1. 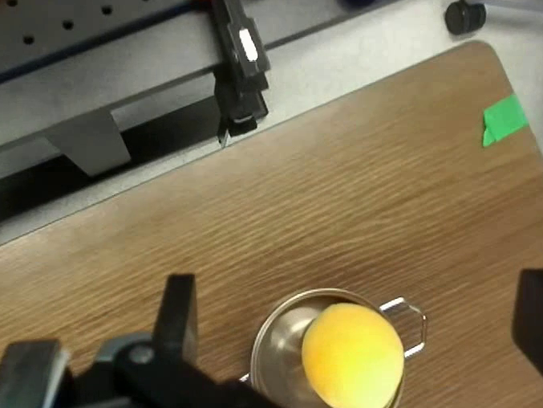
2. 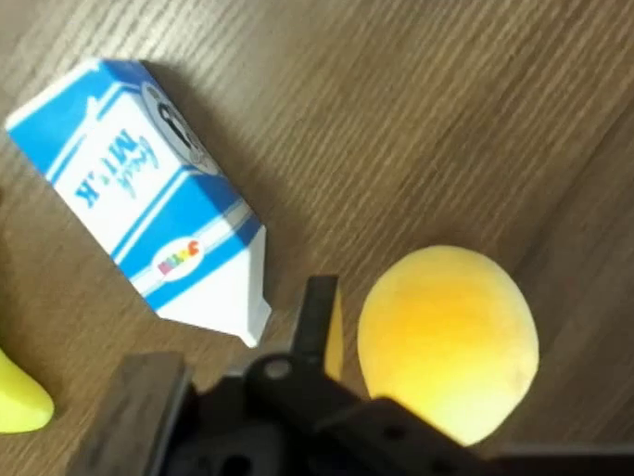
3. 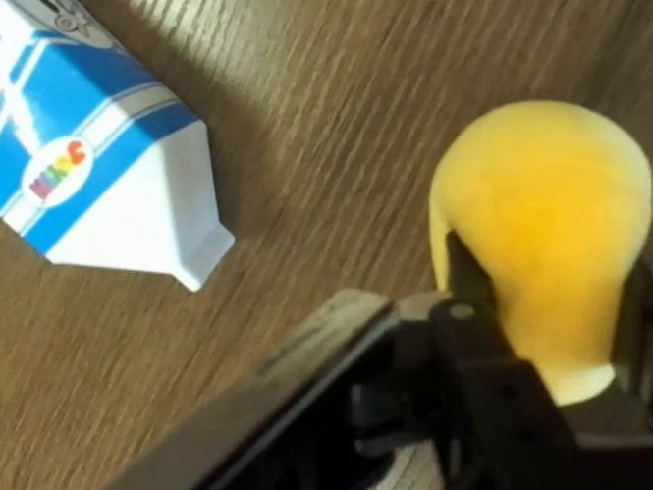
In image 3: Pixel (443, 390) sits 11.6 cm from the camera.
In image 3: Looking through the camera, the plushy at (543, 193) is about 14.7 cm away.
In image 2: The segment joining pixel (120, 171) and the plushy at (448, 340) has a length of 11.5 cm.
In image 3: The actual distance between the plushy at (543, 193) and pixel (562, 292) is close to 2.1 cm.
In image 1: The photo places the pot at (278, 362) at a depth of 38.9 cm.
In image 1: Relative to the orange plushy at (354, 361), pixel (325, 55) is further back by 76.3 cm.
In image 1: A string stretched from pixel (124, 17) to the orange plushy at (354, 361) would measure 25.6 cm.
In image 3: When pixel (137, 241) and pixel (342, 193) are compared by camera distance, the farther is pixel (342, 193).
